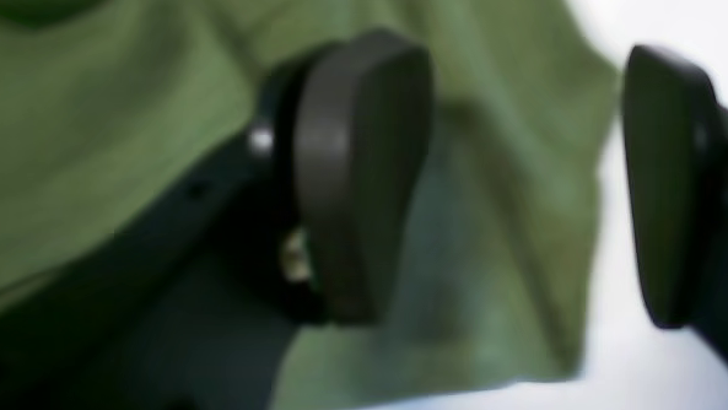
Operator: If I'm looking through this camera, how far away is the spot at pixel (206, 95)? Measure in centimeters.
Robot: 21.0
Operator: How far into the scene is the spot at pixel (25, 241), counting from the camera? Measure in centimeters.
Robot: 23.3
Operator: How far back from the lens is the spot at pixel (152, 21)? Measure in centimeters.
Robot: 21.0
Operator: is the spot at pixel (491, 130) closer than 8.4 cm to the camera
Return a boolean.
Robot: false
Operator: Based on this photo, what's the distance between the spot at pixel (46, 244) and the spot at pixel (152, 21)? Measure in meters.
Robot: 0.076
